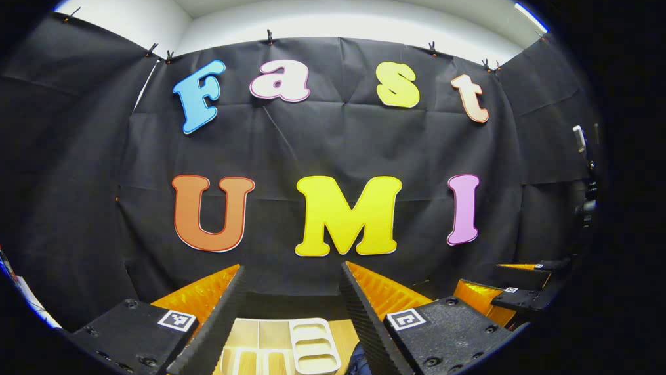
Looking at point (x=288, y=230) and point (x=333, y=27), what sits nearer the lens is point (x=288, y=230).
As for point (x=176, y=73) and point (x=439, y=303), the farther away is point (x=176, y=73).
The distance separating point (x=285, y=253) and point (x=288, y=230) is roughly 8.0 cm.
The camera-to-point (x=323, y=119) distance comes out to 62.9 cm.
